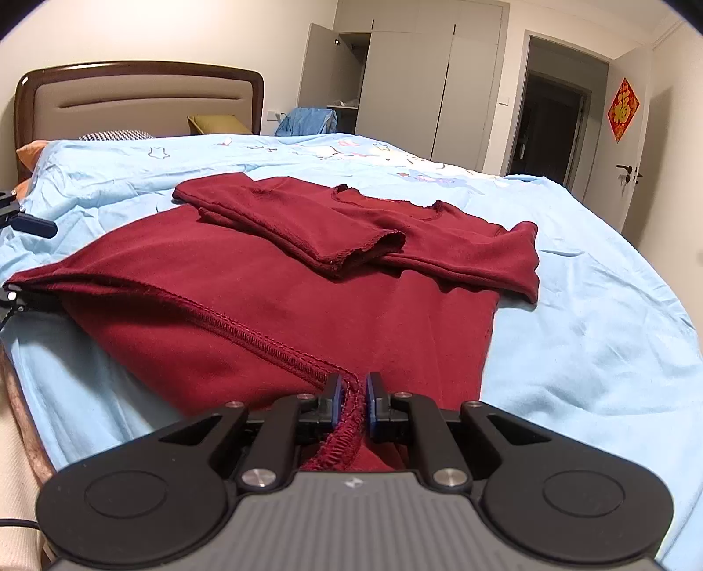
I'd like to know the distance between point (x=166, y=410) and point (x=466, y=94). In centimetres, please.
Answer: 311.1 centimetres
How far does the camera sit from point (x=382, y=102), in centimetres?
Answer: 269.2 centimetres
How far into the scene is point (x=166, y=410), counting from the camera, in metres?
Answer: 0.136 metres
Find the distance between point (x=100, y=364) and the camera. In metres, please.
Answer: 0.154 metres
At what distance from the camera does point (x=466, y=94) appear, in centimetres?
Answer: 234.4 centimetres
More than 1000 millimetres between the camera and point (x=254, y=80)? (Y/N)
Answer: Y
